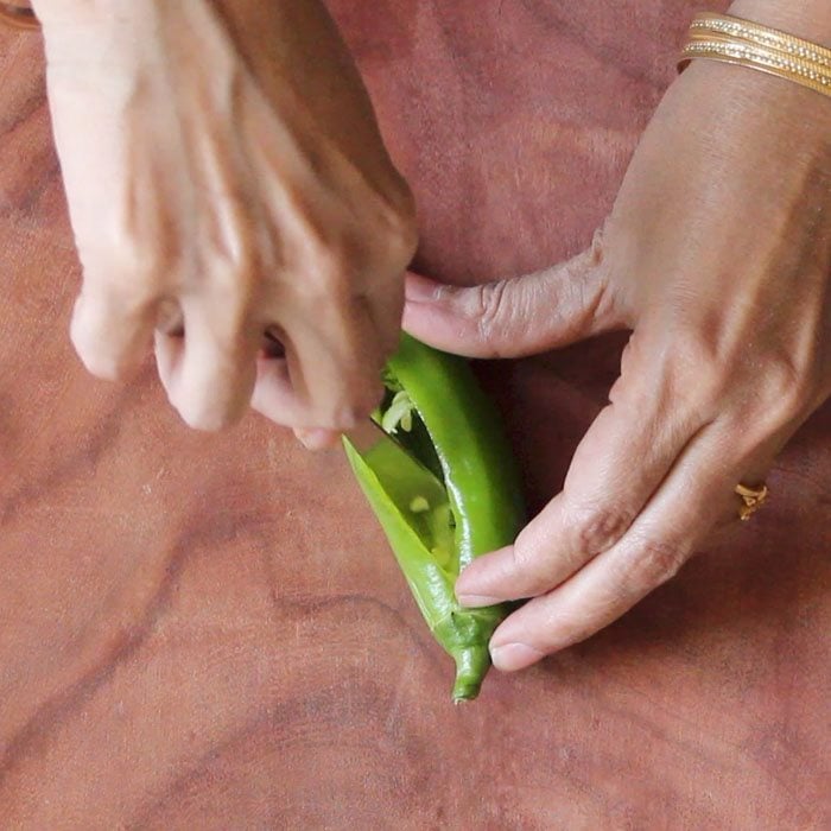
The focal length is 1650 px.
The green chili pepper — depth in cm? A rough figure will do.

I'd say 47 centimetres.

